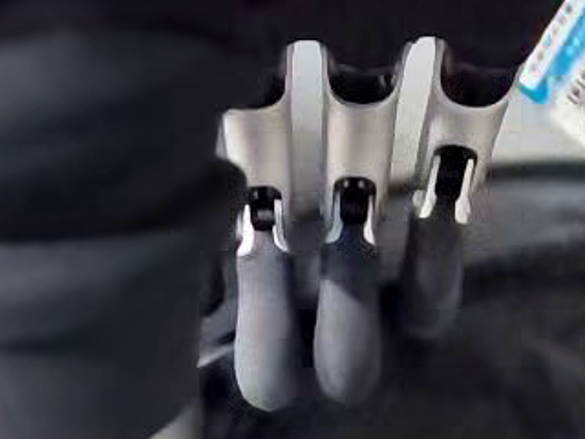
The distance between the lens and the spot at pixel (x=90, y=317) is 2.4 in.
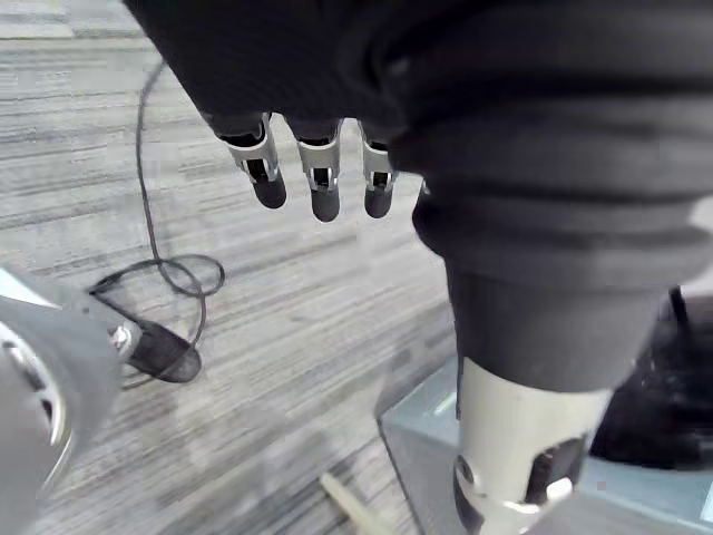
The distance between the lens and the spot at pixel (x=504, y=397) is 3.1 in.
